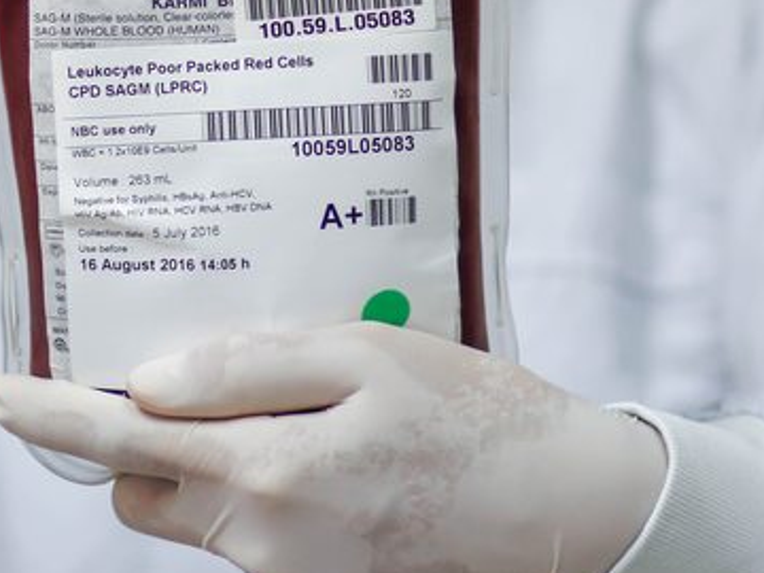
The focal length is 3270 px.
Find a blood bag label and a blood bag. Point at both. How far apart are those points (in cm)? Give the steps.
Blood bag label: at (242, 158), depth ≈ 80.2 cm
Blood bag: at (247, 68), depth ≈ 80.2 cm
Offset in the image plane ≈ 2.2 cm
Depth offset = 80.2 − 80.2 = 0.0 cm
Straight-line distance = √(offset in the image plane² + depth offset²) = √(2.2² + 0.0²) = 2.2 cm
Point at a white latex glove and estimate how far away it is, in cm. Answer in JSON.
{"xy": [359, 476], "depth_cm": 83.2}
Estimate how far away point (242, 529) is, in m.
0.839
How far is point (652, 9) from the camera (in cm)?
119.3
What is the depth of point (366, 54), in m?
0.804
